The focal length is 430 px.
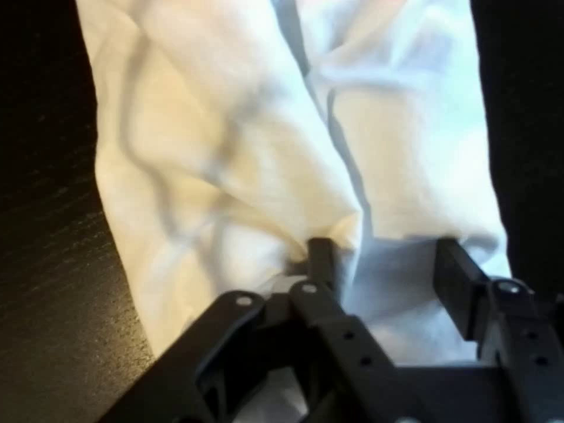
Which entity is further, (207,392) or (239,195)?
(239,195)

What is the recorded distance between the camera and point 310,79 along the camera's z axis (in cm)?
15.7

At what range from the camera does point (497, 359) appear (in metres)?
0.10

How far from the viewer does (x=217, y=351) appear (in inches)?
3.89

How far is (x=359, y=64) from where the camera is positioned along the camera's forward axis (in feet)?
0.51

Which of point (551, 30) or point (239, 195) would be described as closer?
point (239, 195)

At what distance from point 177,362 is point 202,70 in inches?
3.95

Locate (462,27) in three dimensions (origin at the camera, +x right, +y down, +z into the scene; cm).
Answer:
(6.6, -6.8, 15.5)

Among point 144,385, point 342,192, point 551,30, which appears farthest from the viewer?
point 551,30

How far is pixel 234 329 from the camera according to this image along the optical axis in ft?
0.35

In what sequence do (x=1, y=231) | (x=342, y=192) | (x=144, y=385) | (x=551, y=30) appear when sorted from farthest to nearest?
(x=1, y=231) > (x=551, y=30) > (x=342, y=192) > (x=144, y=385)

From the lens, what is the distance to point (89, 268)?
211 mm

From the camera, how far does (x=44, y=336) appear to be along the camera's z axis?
21.4 centimetres

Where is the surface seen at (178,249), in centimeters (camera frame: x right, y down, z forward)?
(-3.9, 1.5, 16.8)

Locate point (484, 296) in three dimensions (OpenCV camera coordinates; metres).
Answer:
(0.059, 0.025, 0.123)

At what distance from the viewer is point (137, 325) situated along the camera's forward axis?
0.21 meters

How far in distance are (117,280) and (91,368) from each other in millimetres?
44

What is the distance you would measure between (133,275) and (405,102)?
0.401ft

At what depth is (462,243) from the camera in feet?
0.51

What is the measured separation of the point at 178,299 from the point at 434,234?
0.10 meters

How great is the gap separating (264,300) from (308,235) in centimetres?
4.3

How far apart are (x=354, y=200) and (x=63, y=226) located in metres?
0.14

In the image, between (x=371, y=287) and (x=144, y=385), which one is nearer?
(x=144, y=385)
